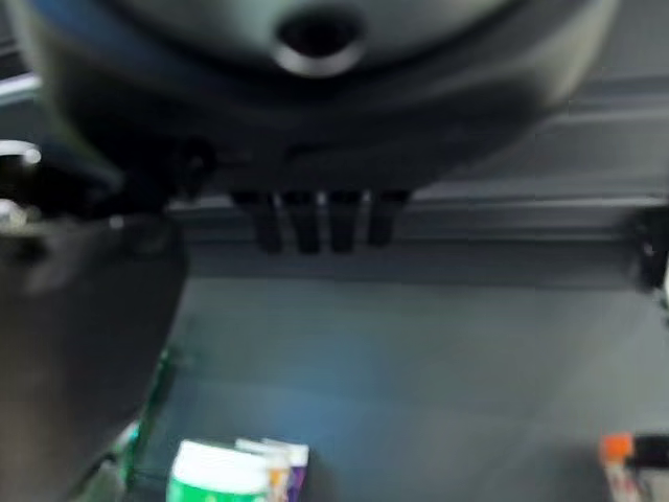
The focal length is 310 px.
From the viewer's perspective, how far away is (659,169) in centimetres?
35.7

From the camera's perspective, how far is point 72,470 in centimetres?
6.6

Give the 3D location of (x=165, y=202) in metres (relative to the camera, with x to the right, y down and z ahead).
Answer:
(-0.035, -0.012, 0.066)

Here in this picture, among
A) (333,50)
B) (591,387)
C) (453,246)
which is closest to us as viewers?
(333,50)

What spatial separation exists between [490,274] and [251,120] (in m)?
0.492

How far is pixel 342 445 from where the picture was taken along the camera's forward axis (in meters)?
0.405

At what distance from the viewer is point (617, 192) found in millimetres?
393

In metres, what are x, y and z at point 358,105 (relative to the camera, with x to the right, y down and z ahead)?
(0.004, -0.024, 0.049)

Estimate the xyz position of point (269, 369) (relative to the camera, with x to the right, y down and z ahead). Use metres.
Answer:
(-0.095, 0.161, 0.470)

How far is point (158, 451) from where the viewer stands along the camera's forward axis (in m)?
0.442

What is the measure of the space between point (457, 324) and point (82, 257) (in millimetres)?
462

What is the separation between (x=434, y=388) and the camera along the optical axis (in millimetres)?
416

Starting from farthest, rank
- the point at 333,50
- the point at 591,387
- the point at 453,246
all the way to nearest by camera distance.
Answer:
the point at 453,246 > the point at 591,387 > the point at 333,50

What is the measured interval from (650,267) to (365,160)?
1.869 feet

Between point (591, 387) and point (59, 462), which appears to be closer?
point (59, 462)

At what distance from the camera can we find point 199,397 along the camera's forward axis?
1.536 ft

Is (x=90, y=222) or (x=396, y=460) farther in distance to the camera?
(x=396, y=460)

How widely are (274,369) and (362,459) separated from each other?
0.552ft

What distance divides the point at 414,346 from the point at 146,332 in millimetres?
419

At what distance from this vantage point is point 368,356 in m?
0.452

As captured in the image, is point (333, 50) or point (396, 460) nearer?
point (333, 50)

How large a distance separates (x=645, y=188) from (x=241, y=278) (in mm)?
582

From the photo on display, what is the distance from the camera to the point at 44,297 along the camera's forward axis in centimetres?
4.9
